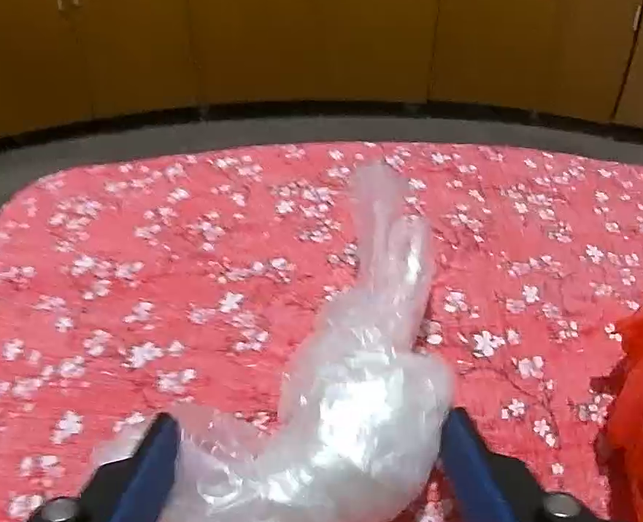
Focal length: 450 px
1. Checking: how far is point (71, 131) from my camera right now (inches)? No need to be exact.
55 in
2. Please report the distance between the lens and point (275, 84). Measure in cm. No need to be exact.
135 cm
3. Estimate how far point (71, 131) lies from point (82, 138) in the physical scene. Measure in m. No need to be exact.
0.08 m
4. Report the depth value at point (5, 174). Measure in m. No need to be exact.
1.24 m
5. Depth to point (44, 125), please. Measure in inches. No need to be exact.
52 in
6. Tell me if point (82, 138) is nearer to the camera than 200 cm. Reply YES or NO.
YES
